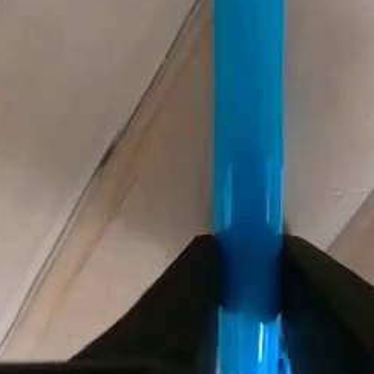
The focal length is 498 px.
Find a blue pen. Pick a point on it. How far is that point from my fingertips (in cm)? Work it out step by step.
Where the fingertips would meet: pixel (249, 254), depth ≈ 10.9 cm
Blue pen: pixel (247, 107), depth ≈ 8.2 cm
Ahead = object depth - fingertip depth = 8.2 - 10.9 = -2.7 cm
Right of the fingertips ≈ -0.3 cm
Down from the fingertips ≈ -2.9 cm
Distance = sqrt(ahead^2 + right^2 + down^2) = sqrt((-2.7)^2 + (-0.3)^2 + (-2.9)^2) = 4.0 cm
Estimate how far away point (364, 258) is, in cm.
9.5
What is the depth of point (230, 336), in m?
0.09
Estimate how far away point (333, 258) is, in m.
0.09
